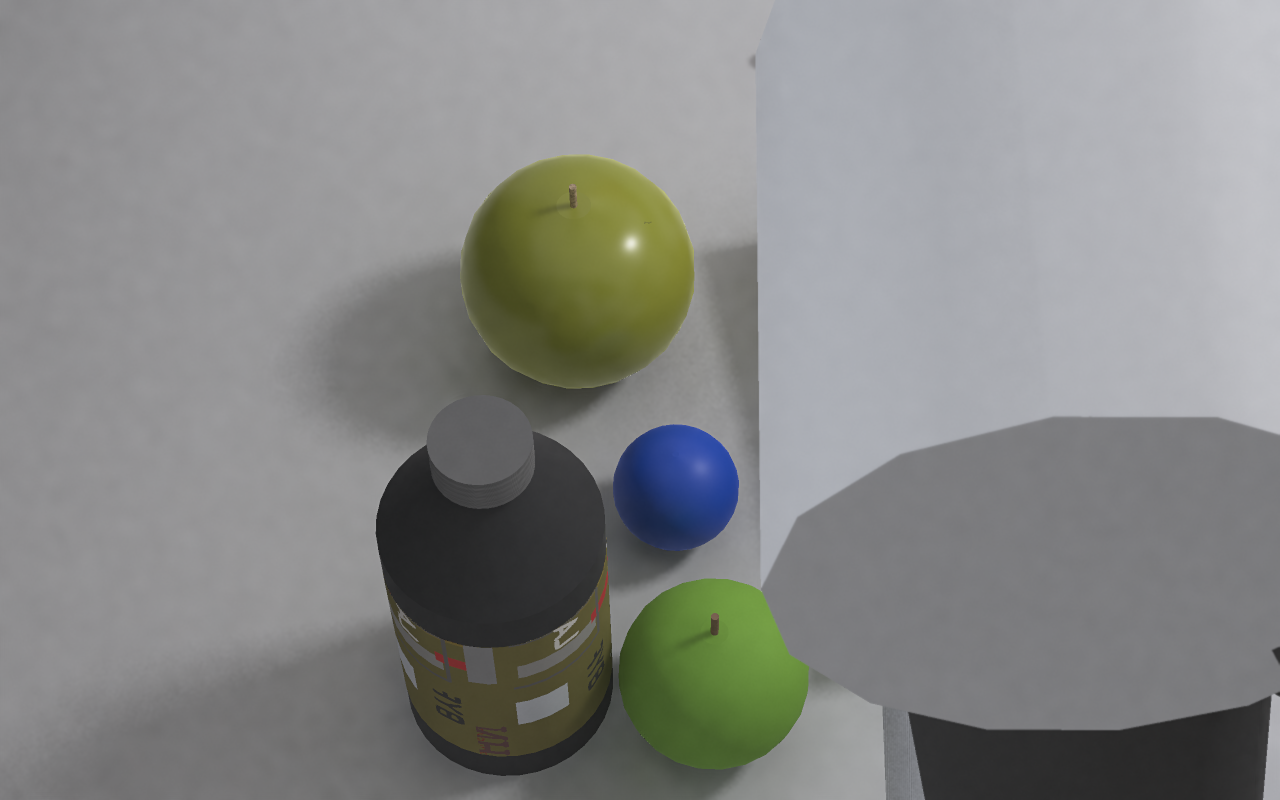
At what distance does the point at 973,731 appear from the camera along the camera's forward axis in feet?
1.682

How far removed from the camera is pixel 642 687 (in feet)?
2.536

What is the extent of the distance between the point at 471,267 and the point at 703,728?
18.6 centimetres

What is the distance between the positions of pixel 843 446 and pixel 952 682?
7.0 centimetres

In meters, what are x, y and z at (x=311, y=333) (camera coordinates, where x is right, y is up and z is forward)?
(-0.120, 0.024, 0.902)

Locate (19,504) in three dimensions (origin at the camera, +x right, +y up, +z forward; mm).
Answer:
(-217, -36, 864)

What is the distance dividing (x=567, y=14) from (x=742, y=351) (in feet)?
0.577

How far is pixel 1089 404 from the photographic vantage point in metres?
0.366

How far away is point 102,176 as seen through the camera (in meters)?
0.943

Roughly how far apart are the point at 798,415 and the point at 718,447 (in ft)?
1.412

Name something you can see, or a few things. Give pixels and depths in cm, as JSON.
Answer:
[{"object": "bottle", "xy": [498, 590], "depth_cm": 71.3}]

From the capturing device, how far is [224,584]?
2.773ft

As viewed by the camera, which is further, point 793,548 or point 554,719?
point 554,719

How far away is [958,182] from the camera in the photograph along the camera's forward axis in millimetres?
396

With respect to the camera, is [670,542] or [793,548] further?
[670,542]

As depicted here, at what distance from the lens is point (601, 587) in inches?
29.45

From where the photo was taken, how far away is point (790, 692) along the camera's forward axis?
77.4 cm

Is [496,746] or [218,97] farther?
[218,97]
